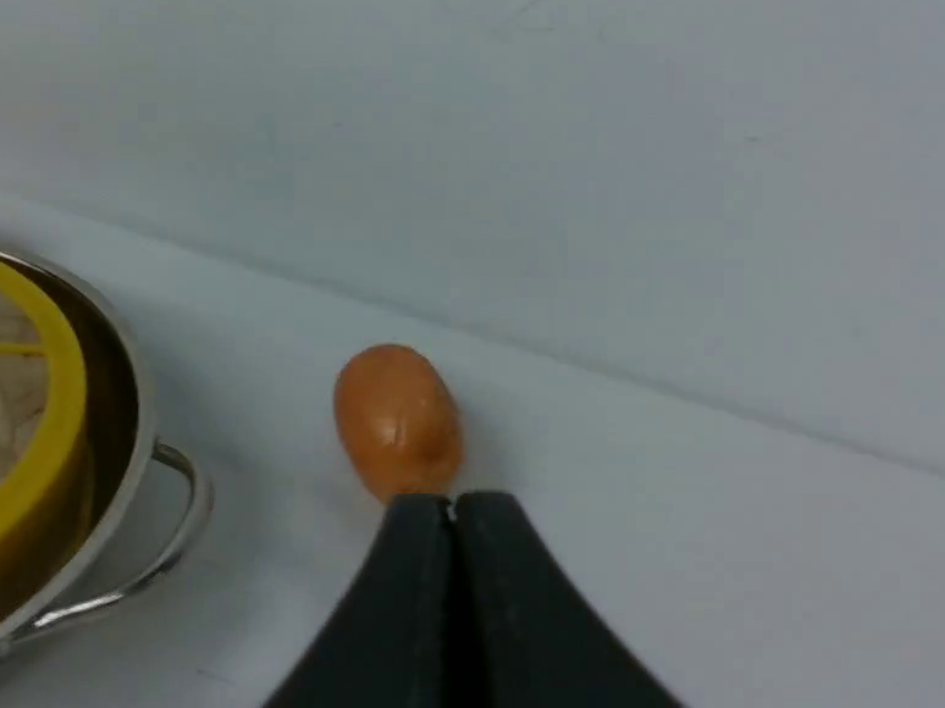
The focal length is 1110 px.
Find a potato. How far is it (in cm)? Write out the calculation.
Location: (394, 407)
Edges: (338, 430), (456, 411)
Apparent size = √((456 - 338)² + (430 - 411)²) = 120 px
True size ≈ 5.8 cm
Depth = focal length × true size / apparent size = 1110 × 5.8 / 120 = 53.6 cm
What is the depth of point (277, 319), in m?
0.659
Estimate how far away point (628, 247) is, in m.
0.599
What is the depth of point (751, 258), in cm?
57.6
